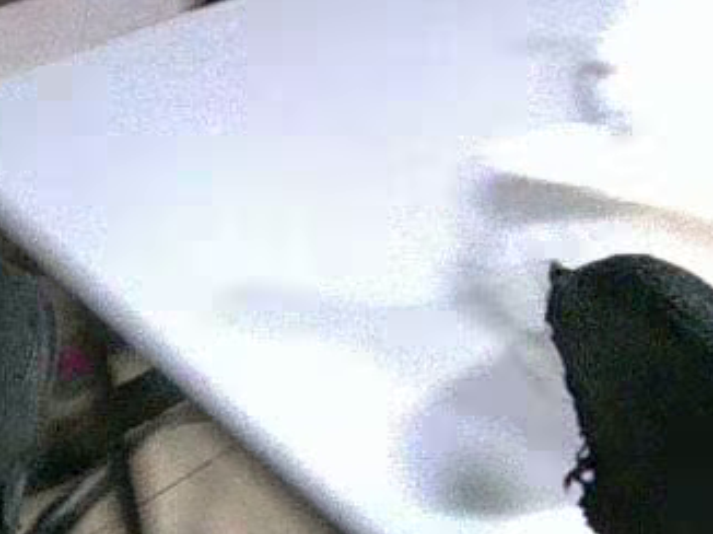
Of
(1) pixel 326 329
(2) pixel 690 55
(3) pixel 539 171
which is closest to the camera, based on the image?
(3) pixel 539 171

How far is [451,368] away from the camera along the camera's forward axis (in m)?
0.307

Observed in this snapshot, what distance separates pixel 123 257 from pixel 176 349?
6.9 cm

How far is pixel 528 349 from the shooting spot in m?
0.313

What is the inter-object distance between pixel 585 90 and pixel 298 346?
23.6 centimetres

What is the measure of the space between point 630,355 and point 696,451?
0.041 feet

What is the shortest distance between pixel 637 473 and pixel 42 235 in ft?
1.132

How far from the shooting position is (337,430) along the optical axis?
28.7 cm

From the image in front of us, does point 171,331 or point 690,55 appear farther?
point 690,55

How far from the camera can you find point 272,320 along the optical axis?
0.333 m

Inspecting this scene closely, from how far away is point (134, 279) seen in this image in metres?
0.358

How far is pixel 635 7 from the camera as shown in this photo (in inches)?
19.24

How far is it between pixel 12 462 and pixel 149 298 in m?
0.274

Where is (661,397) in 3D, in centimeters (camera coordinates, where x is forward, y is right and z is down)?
(8.5, 2.7, 1.2)

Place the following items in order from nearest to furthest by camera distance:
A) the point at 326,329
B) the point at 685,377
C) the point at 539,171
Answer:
the point at 685,377 → the point at 539,171 → the point at 326,329

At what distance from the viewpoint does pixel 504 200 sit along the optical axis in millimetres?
270

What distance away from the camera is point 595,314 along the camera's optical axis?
9.7 centimetres

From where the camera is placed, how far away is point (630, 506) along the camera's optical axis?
3.57 inches

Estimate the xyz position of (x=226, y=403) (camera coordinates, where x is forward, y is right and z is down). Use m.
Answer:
(0.299, -0.044, 0.046)

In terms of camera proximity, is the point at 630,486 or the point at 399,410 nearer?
the point at 630,486

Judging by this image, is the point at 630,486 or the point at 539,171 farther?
the point at 539,171

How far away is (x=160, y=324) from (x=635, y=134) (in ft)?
0.721

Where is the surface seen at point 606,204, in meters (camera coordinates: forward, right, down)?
(0.255, 0.069, -0.018)
